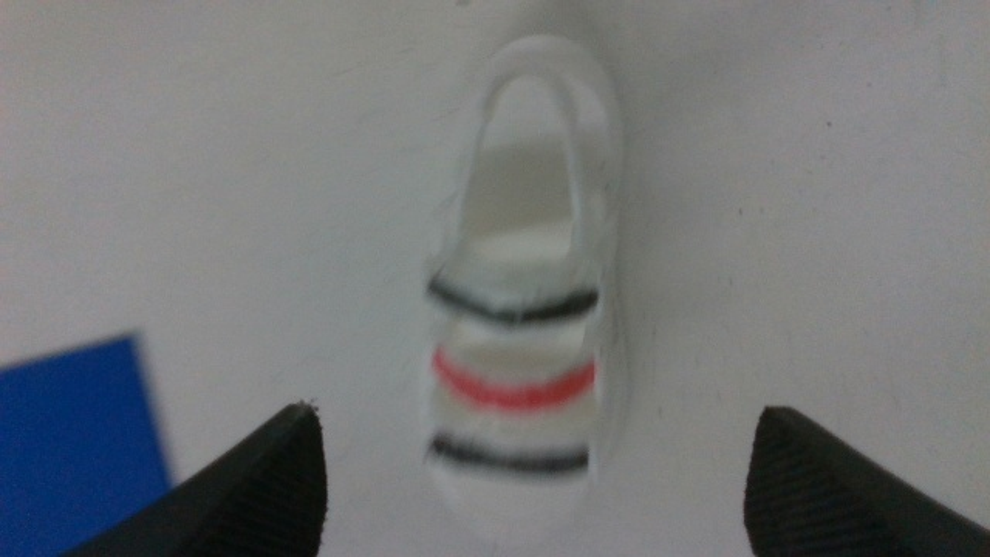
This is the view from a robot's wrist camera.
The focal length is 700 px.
end effector approach offset of the shoe at 523,310 (centimeters) ... 6.5
